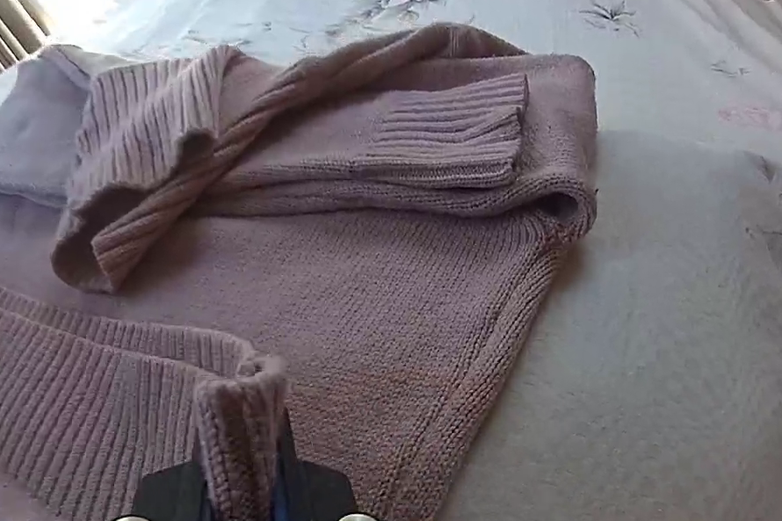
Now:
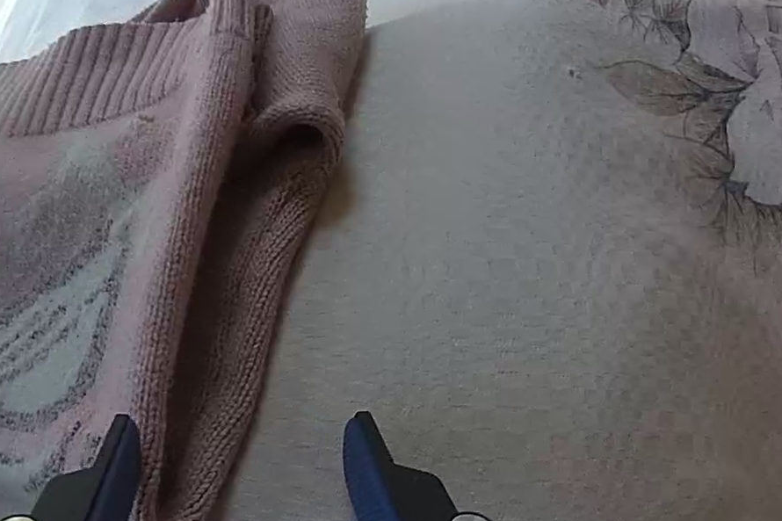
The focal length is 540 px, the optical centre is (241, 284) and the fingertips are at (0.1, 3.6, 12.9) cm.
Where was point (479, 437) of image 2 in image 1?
[661, 485]
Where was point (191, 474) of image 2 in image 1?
[421, 469]
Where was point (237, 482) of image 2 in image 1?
[459, 484]
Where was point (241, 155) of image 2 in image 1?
[507, 203]
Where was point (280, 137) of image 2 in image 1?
[538, 199]
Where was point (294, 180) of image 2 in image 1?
[548, 241]
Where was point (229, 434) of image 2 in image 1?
[465, 439]
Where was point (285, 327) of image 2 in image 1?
[523, 360]
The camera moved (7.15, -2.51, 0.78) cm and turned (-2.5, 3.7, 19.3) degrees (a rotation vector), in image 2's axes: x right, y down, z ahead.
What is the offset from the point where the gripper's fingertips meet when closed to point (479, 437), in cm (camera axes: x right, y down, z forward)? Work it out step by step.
Match in image 1: (661, 485)
Lens distortion: too large to triangulate
Depth by eye ≈ 11.8 cm
Right of the camera ≈ 5.8 cm
Down from the camera ≈ 3.7 cm
From the fingertips = (right, down, depth) − fingertips = (5.8, 3.7, 11.8) − (0.1, 3.6, 12.9) = (5.7, 0.1, -1.1) cm
Between the fingers? no
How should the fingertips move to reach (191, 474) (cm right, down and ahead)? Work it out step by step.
Match in image 1: (421, 469)
Lens distortion: too large to triangulate
Depth by eye ≈ 13.6 cm
Right of the camera ≈ -1.3 cm
Down from the camera ≈ 5.0 cm
From the fingertips = (right, down, depth) − fingertips = (-1.3, 5.0, 13.6) − (0.1, 3.6, 12.9) = (-1.4, 1.4, 0.7) cm
Between the fingers? maybe
